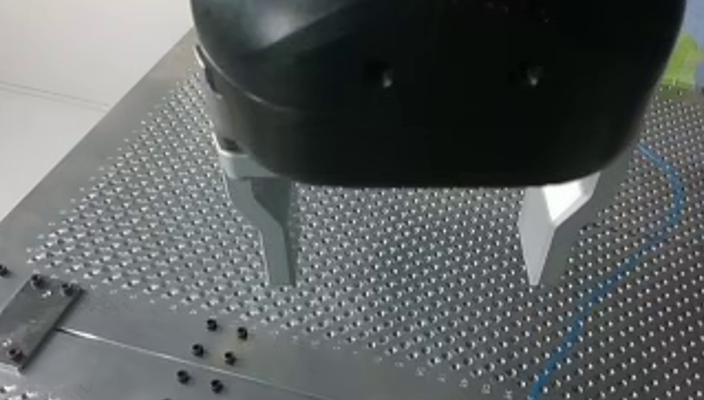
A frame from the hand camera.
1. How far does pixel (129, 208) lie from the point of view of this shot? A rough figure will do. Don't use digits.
Seventy-three centimetres
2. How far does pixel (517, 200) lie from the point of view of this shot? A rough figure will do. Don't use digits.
Eighty centimetres
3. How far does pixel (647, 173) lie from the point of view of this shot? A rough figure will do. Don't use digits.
Eighty-six centimetres
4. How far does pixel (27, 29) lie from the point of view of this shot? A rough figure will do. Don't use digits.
One hundred ninety-two centimetres
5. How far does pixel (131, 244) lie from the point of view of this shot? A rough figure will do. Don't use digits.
Sixty-nine centimetres
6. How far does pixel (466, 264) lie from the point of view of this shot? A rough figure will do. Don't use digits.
Seventy-one centimetres
